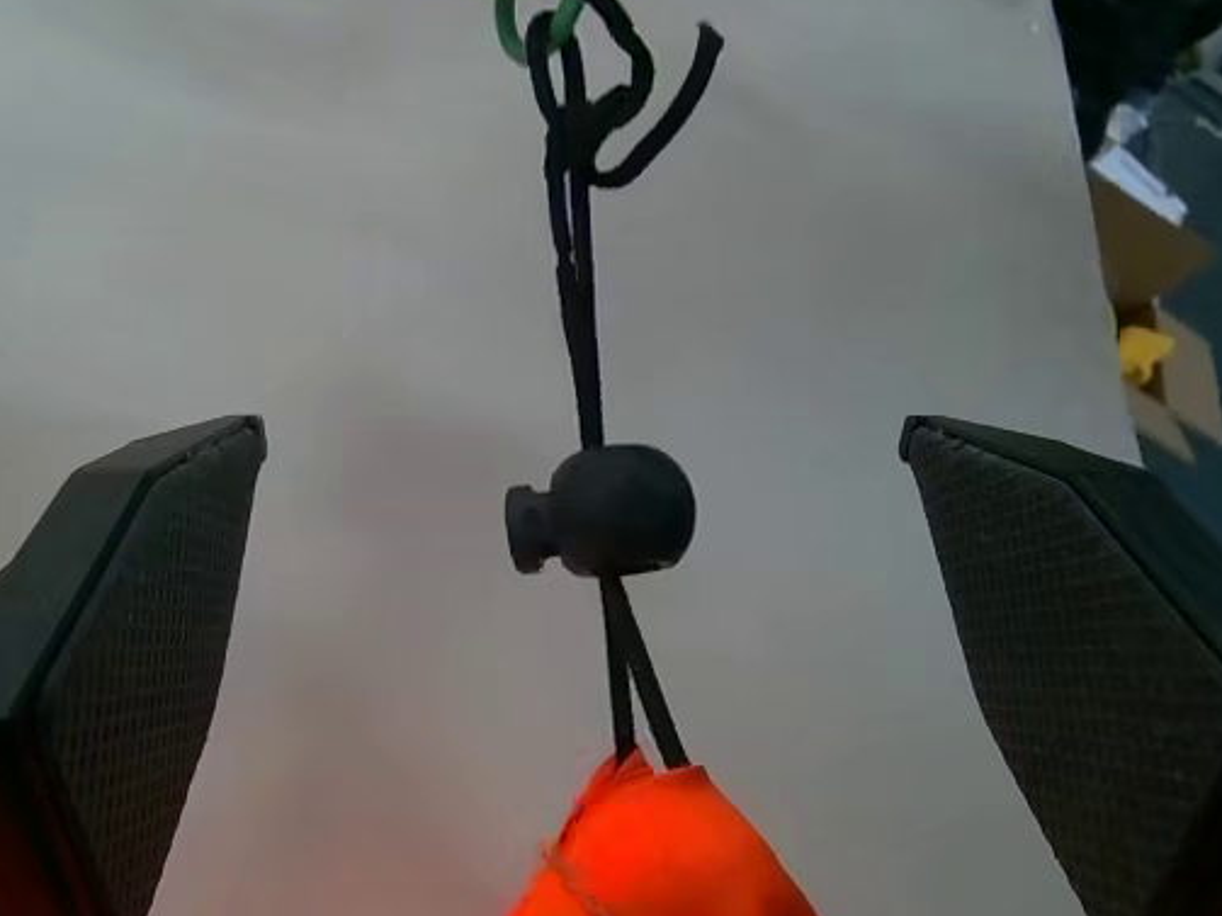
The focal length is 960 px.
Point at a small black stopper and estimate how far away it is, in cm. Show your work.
Position in the image: (620, 509)
Endpoints: (506, 510), (696, 510)
Span in pixels = 696 - 506 = 190 px
Real span ≈ 2.0 cm
Distance = focal length · real span / span in pixels = 960 · 2.0 / 190 = 10.1 cm
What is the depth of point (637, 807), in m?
0.093
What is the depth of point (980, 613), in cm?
9.0
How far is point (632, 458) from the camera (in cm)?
9.9
